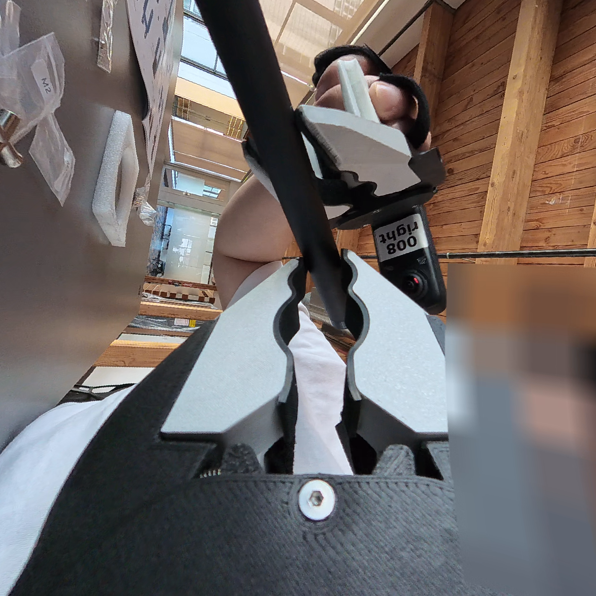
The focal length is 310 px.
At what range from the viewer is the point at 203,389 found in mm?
76

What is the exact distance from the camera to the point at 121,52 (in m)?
0.319

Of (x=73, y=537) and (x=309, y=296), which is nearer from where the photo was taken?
(x=73, y=537)

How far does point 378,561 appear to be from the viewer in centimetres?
4.4

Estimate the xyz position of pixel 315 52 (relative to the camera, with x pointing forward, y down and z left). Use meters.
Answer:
(4.419, -3.654, -0.287)

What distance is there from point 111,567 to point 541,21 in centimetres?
338.9

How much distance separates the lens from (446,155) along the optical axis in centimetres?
302.0

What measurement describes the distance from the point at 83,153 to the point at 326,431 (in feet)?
1.021

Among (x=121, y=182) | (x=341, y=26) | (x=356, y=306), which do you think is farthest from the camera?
(x=341, y=26)

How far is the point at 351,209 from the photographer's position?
0.663ft

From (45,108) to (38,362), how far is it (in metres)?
0.180

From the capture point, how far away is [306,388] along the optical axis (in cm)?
32.2

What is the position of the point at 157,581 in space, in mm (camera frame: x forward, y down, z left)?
(46, 39, 19)

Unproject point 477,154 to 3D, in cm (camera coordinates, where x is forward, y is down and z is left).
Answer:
(266.4, -133.1, -167.3)

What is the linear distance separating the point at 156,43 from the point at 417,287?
19.11 inches

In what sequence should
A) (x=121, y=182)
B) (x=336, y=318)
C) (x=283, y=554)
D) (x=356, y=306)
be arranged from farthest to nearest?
1. (x=121, y=182)
2. (x=336, y=318)
3. (x=356, y=306)
4. (x=283, y=554)

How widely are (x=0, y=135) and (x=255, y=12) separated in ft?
0.428

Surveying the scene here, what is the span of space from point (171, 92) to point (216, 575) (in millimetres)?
978

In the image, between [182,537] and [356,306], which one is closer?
[182,537]

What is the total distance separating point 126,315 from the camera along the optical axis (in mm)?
662

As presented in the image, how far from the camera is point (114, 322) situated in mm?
543

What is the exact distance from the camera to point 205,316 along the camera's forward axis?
189.47 inches

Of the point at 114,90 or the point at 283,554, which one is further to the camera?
the point at 114,90
